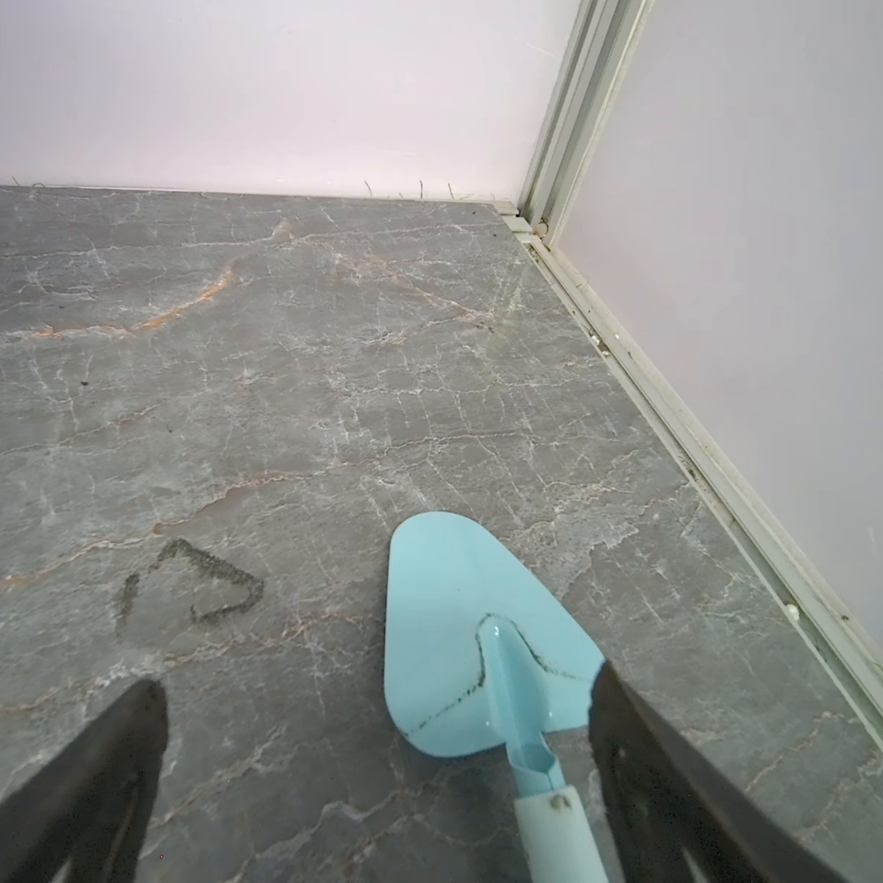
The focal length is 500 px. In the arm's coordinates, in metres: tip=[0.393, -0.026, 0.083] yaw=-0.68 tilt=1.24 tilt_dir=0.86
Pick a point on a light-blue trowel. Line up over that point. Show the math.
Light-blue trowel: pixel (474, 636)
Going straight down, the gripper lands at: (349, 791)
Gap right in the image ≈ 0.038 m
Gap up in the image ≈ 0.034 m
Image right, in the arm's axes = (cos(yaw), sin(yaw)) = (cos(-0.68), sin(-0.68)) = (0.778, -0.629)
Image up, in the arm's axes = (-sin(yaw), cos(yaw)) = (0.629, 0.778)
Move = gap right × image right + gap up × image up = 0.038 × (0.778, -0.629) + 0.034 × (0.629, 0.778) = (0.051, 0.003) m
Target = tip + move = (0.393, -0.026) + (0.051, 0.003) = (0.444, -0.023) m
Length of the move = √(0.051² + 0.003²) = 0.051 m
Lined up to begin with (within 0.02 m)? 0.051 ≥ 0.02, so no
